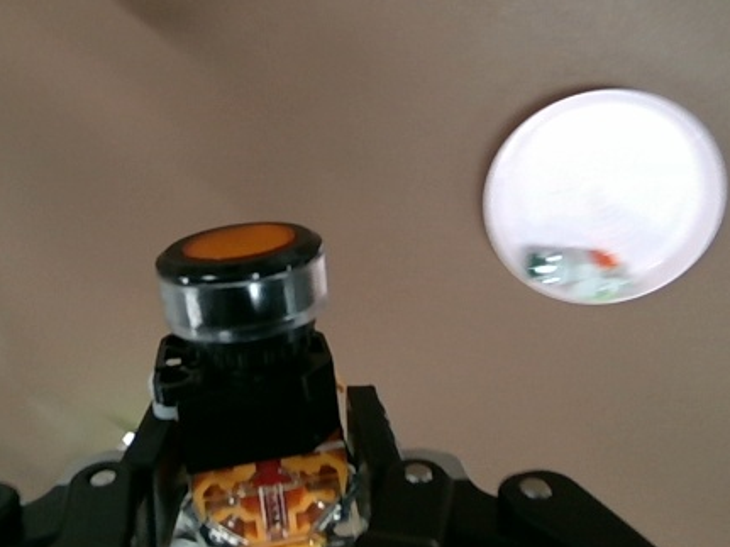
With the gripper opened to 42 centimetres, will the pink plate at [607, 195] fit between the fingers?
=> Yes
please estimate depth for the switch at [243, 354]
=> About 12.6 centimetres
